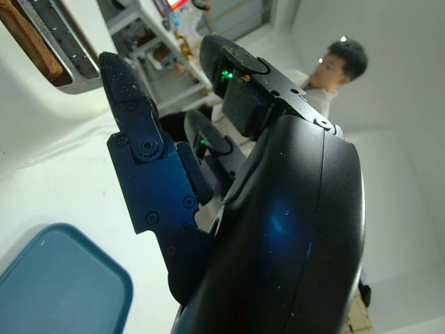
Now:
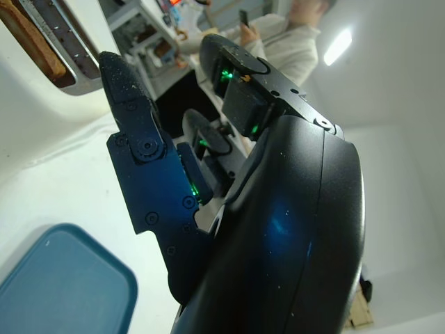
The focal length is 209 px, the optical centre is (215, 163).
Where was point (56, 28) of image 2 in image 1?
[54, 29]
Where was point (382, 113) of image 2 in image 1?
[379, 117]
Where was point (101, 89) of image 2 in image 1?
[100, 89]
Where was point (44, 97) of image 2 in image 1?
[40, 94]
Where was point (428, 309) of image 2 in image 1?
[427, 314]
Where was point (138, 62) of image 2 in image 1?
[138, 66]
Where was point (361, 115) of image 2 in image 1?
[358, 120]
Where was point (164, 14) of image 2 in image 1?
[163, 18]
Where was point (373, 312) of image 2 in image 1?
[371, 317]
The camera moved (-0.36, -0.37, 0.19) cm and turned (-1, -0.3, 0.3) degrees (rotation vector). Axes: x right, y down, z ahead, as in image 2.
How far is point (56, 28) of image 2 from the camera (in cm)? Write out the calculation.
In image 1: (54, 29)
Lens distortion: small
Without the rotation = (54, 29) rotated by (1, 0.3, -0.3) degrees = (53, 25)
Parallax in x = 53 - 56 = -3 px, too small to triangulate
Depth ≈ 17.2 cm
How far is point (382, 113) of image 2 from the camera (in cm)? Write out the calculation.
In image 1: (379, 117)
Lens distortion: small
Without the rotation = (379, 117) rotated by (1, 0.3, -0.3) degrees = (381, 112)
Parallax in x = 381 - 382 = -1 px, too small to triangulate
Depth ≈ 293.9 cm
